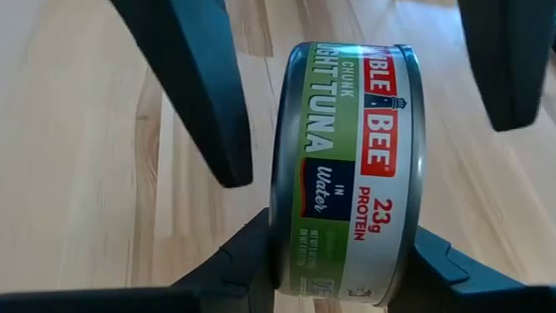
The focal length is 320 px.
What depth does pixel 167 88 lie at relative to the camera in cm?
7.0

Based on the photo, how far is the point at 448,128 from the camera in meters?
0.29

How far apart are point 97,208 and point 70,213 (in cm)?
1.3

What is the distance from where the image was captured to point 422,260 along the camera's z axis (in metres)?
0.07

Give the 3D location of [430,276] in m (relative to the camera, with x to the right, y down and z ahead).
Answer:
(0.031, 0.024, 0.063)

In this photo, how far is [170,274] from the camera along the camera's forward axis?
0.18 meters

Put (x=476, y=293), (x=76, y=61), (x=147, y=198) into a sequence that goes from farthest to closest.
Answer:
(x=76, y=61)
(x=147, y=198)
(x=476, y=293)

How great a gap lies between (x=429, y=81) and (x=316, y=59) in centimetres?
28.5

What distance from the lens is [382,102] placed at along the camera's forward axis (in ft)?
0.24

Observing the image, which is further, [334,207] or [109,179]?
[109,179]

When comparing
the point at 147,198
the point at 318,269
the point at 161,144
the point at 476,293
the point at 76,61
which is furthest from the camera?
the point at 76,61

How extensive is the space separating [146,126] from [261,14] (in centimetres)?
16.5

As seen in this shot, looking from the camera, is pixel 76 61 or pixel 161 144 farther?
pixel 76 61

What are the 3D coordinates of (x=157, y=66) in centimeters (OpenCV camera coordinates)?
(-2.5, -1.9, 7.0)

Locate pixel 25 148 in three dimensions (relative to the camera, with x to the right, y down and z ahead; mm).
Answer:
(-147, -5, 198)

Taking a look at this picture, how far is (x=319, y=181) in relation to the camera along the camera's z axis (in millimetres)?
72

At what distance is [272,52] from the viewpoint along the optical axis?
29.1cm

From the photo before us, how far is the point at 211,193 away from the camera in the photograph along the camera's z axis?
208mm

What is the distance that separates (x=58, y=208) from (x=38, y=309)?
175 millimetres

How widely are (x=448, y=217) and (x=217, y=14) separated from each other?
0.23m

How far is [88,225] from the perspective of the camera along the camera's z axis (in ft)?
0.60

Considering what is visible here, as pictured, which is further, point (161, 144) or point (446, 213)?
point (446, 213)

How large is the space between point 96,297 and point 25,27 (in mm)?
284
